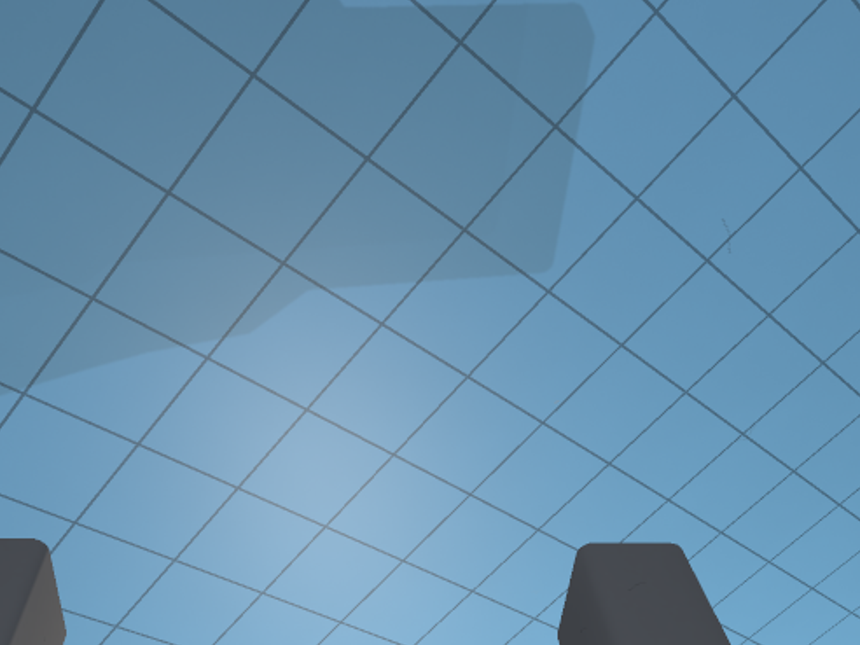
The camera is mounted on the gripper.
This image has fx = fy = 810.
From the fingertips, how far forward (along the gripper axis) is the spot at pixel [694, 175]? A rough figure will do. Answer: Around 13 centimeters
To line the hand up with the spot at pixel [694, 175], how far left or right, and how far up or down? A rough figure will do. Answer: 9 centimeters right, 0 centimeters up
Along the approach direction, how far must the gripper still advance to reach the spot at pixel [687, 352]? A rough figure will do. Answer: Around 13 centimeters
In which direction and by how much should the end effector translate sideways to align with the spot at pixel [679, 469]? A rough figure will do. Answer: 11 centimeters right
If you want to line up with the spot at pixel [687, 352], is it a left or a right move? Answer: Right
